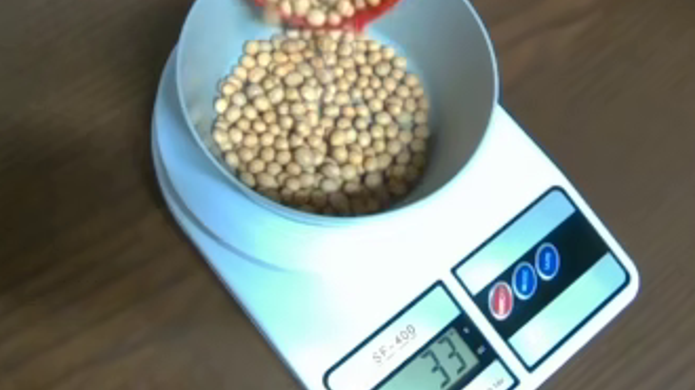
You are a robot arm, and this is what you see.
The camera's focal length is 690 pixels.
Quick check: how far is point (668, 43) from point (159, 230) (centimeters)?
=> 28.6 cm
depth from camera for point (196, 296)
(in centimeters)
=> 30.1 cm
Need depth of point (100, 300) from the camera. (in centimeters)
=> 29.4 cm
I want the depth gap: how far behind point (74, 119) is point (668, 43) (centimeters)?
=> 6.3 cm
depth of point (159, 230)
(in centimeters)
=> 30.8 cm
